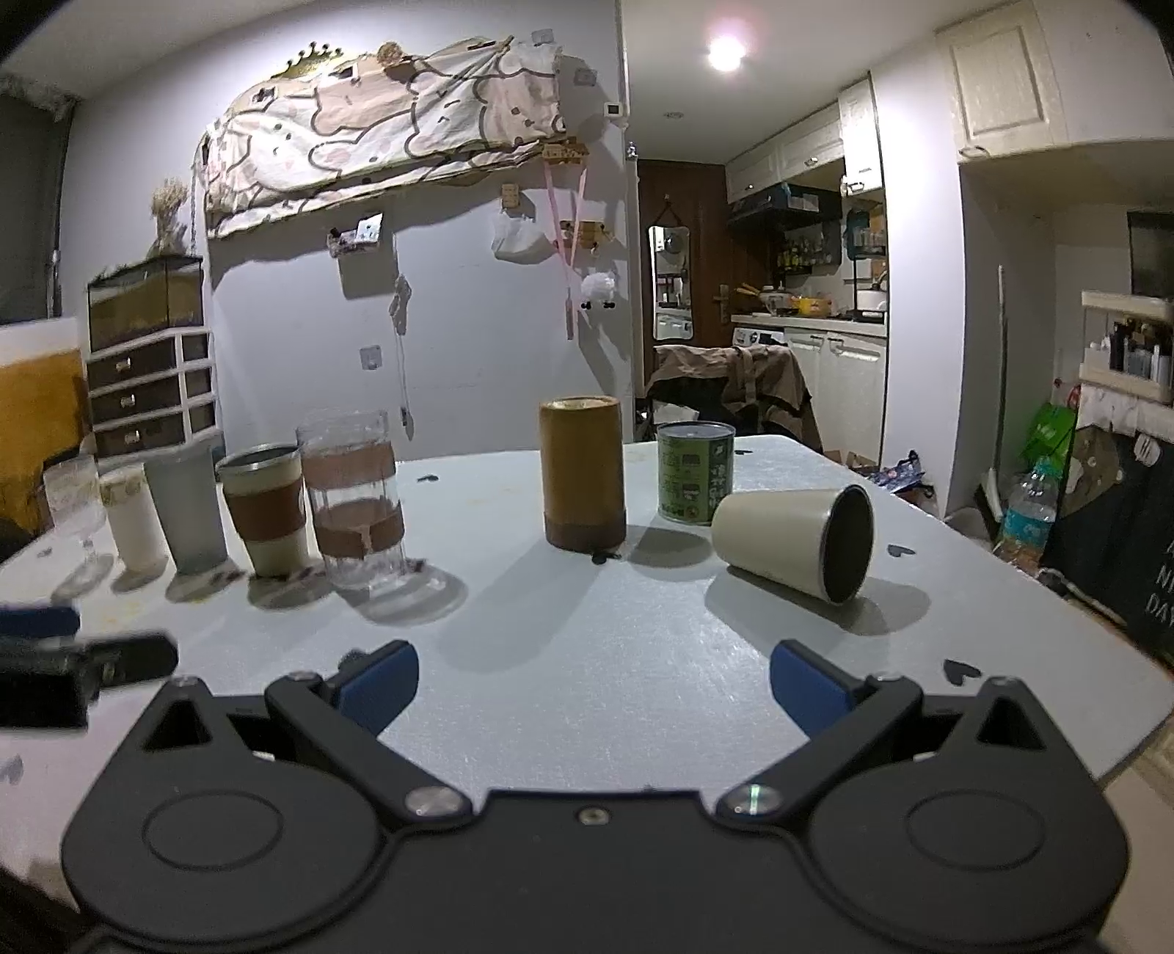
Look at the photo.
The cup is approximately 6.6 centimetres in width.
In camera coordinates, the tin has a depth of 46.8 centimetres.
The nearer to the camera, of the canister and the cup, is the cup.
